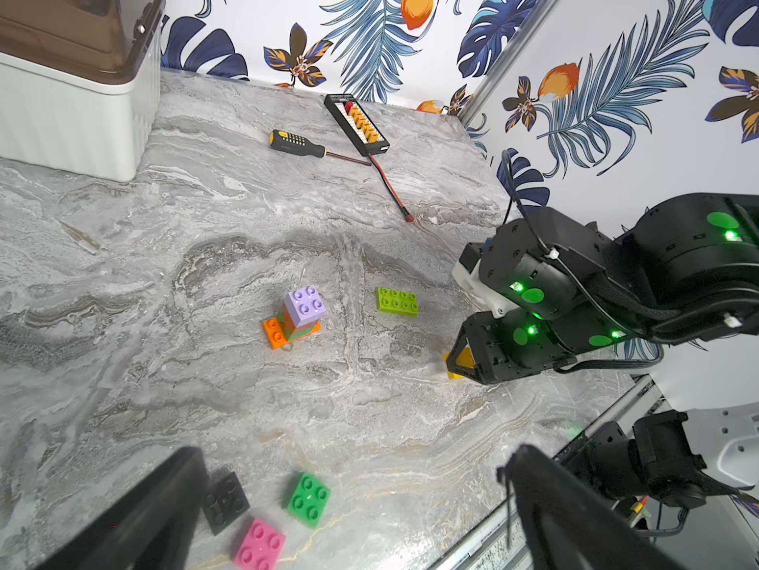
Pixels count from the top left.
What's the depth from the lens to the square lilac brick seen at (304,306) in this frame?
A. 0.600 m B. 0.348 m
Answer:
B. 0.348 m
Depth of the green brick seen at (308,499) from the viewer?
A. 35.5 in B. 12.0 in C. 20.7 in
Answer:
B. 12.0 in
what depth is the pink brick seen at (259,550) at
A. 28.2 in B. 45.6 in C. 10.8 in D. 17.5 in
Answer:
C. 10.8 in
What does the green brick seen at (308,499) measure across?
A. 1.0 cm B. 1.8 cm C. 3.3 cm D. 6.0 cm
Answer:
C. 3.3 cm
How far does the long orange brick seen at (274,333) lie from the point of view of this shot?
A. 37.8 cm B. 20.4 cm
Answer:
A. 37.8 cm
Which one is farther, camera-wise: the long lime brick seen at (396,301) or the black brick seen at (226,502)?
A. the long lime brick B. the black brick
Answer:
A. the long lime brick
